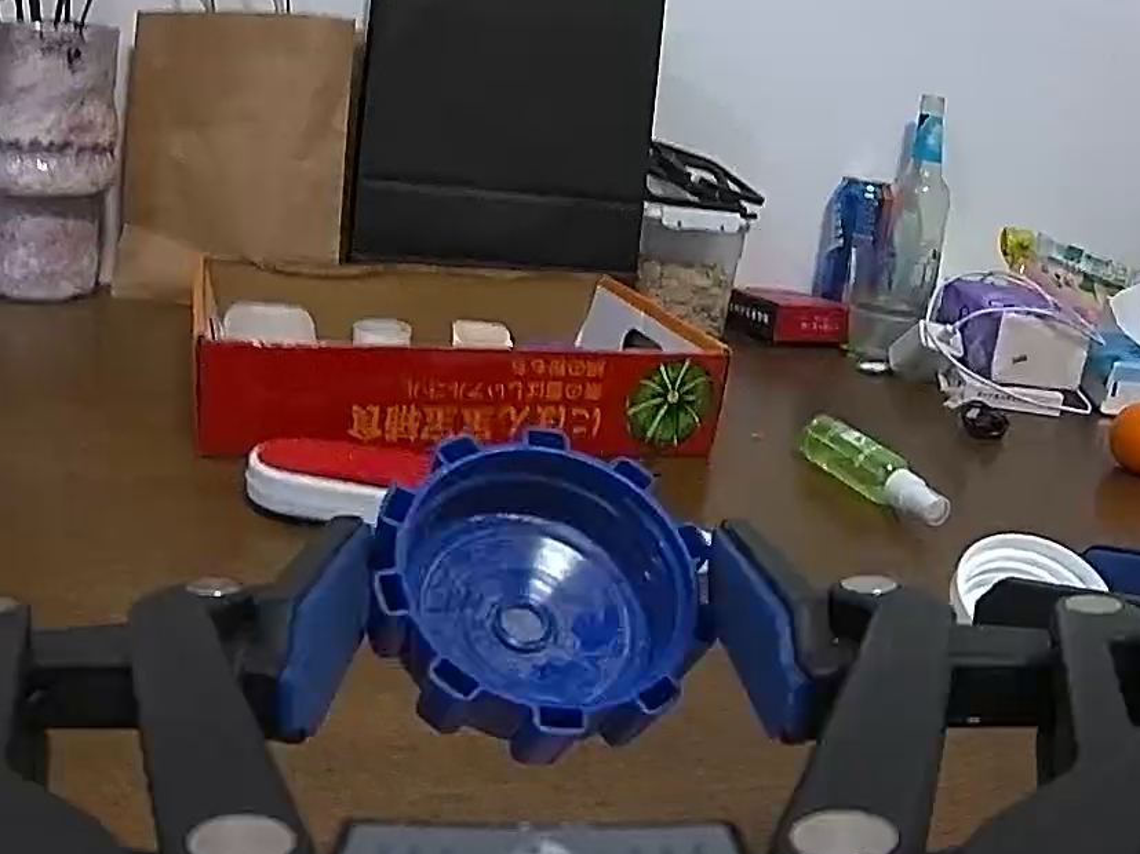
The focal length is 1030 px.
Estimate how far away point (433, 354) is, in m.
0.574
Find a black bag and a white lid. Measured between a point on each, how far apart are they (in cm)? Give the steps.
Black bag: pixel (509, 88), depth ~ 86.3 cm
White lid: pixel (692, 219), depth ~ 91.7 cm
Offset across the image ~ 19.5 cm
Depth offset = 91.7 - 86.3 = 5.4 cm
Total distance = sqrt(offset across the image**2 + depth offset**2) = sqrt(19.5**2 + 5.4**2) = 20.2 cm
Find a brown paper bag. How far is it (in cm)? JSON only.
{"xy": [241, 101], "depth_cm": 86.4}
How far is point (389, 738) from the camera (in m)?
0.333
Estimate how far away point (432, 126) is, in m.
0.857
